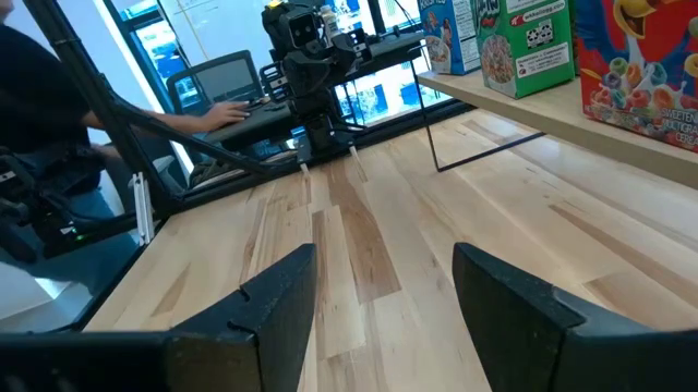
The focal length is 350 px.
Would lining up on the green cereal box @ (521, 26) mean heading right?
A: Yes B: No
A
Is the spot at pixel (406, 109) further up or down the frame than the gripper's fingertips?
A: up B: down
A
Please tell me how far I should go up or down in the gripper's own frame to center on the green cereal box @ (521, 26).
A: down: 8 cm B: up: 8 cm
B
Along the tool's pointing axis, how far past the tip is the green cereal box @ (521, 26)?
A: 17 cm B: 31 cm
A
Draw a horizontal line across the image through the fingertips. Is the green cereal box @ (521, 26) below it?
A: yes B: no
B
